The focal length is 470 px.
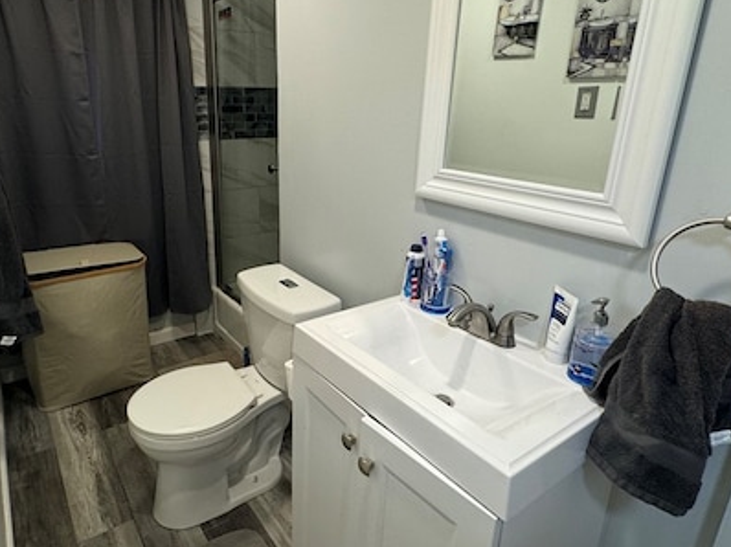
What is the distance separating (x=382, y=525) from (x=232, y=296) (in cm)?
190

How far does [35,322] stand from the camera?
1624 mm

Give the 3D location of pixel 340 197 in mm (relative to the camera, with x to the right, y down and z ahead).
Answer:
(-98, -275, 1655)

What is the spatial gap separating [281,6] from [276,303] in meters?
1.12

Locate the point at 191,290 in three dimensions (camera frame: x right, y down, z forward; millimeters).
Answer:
(-1017, 93, 2653)

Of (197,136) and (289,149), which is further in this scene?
(197,136)

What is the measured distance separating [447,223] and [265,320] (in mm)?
788

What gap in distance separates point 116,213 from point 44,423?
1.04 metres

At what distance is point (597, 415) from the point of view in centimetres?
97

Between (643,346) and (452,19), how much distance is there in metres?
0.84

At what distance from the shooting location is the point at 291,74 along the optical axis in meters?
1.74

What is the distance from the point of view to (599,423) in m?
0.94

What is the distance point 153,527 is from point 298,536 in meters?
0.62

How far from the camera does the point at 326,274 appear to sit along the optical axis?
1807 millimetres

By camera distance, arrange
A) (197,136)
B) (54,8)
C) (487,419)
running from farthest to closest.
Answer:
(197,136) → (54,8) → (487,419)

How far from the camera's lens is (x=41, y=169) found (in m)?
2.05

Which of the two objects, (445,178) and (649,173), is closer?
(649,173)

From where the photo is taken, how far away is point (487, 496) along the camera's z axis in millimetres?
831

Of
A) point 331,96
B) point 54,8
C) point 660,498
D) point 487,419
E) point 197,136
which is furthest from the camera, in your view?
point 197,136

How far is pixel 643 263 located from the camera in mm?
997

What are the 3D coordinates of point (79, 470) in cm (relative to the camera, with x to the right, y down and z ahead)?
(-115, 78, 183)

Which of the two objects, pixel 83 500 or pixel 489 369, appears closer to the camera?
pixel 489 369

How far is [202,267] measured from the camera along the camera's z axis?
2684 millimetres
